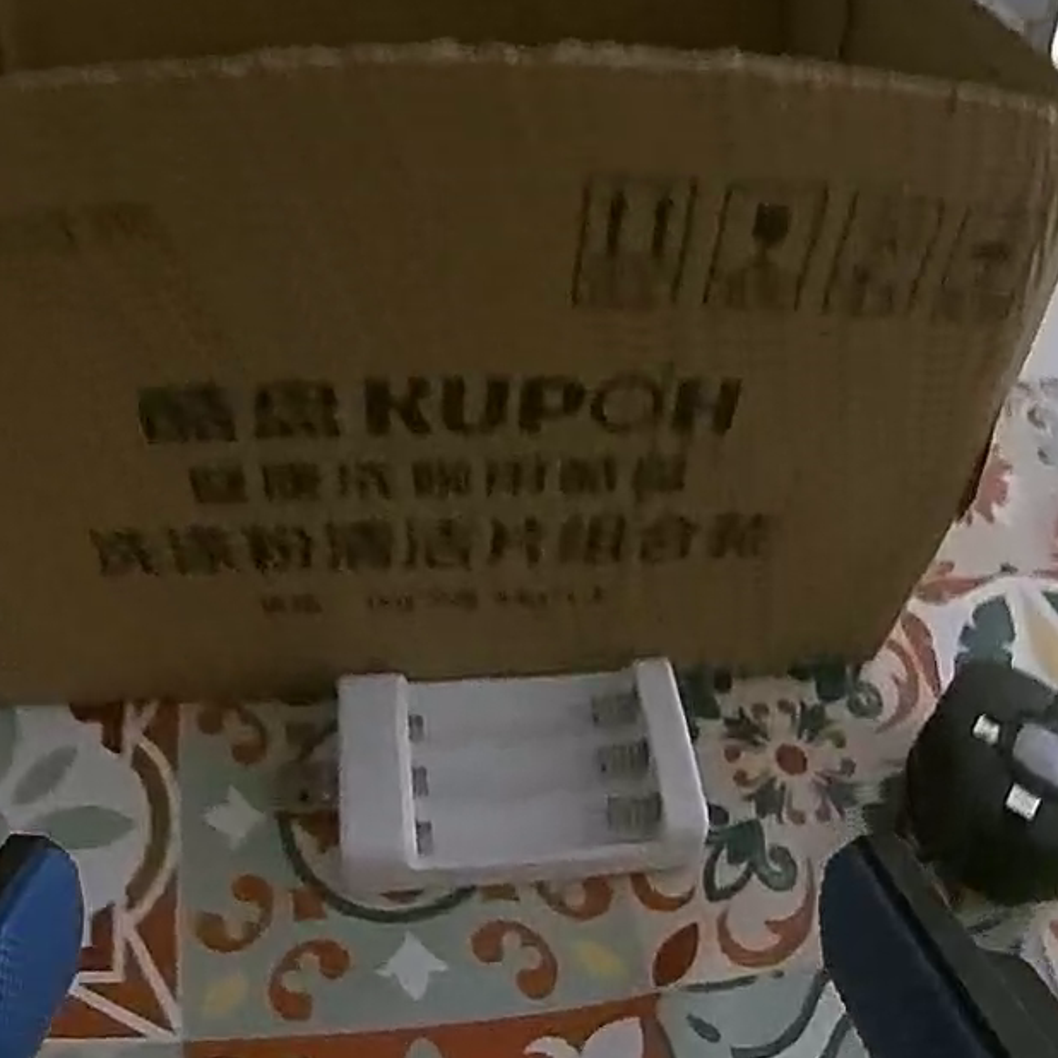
Prompt: which is narrower irl: the white battery charger or the open cardboard box near [413, 362]?
Response: white battery charger

Prompt: To bring the white battery charger over to the open cardboard box near [413, 362], does the robot need to move it down or up in the image?
Response: up

